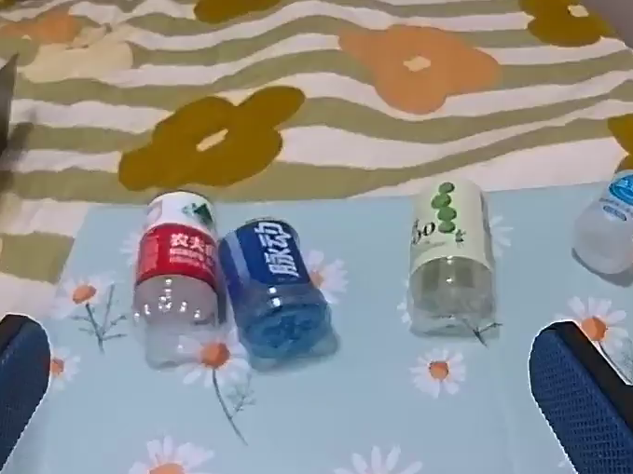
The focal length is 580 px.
The way the light blue daisy cloth seen at x=372, y=426 must go, vertically in the frame, to land at the blue cup seen at x=279, y=291 is up.
Toward the white-and-blue cup seen at x=619, y=223, the light blue daisy cloth seen at x=372, y=426 must move in the image in this vertical direction: up.
Carrying the red-labelled cup seen at x=177, y=273 to the light blue daisy cloth seen at x=372, y=426 means a horizontal move to the right in the frame.
Moving the green-and-cream cup seen at x=447, y=260 over to the red-labelled cup seen at x=177, y=273 requires a horizontal shift in the frame to the left.
If the robot picked up the blue cup seen at x=279, y=291, it would carry it to the red-labelled cup seen at x=177, y=273 by moving it to the left in the frame.
If the robot picked up the blue cup seen at x=279, y=291, it would carry it to the white-and-blue cup seen at x=619, y=223 by moving it to the right in the frame.
